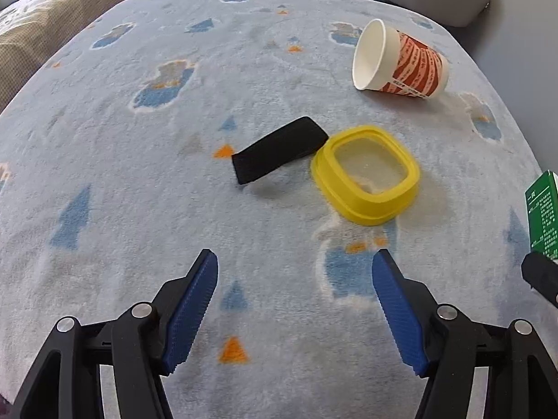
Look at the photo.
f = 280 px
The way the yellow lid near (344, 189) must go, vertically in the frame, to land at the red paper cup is up.
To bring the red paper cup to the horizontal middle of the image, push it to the left.
